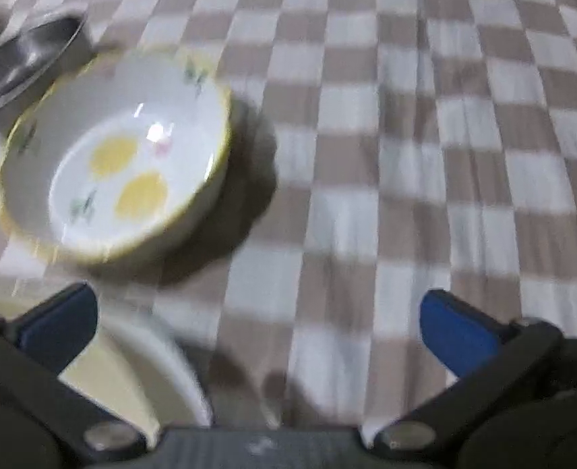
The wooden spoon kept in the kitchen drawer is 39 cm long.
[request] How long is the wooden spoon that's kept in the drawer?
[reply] The wooden spoon is 39 cm long.
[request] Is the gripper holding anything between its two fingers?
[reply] No, nothing.
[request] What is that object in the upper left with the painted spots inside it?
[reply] A bowl
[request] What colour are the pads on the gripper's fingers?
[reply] The pads on the gripper's fingers are blue.
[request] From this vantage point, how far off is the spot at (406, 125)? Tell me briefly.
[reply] The camera is 29.9 centimetres from the spot at (406, 125).
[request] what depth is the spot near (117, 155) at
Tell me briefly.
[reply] Roughly 30.7 centimetres from the viewpoint.
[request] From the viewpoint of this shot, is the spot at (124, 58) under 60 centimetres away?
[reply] Yes.
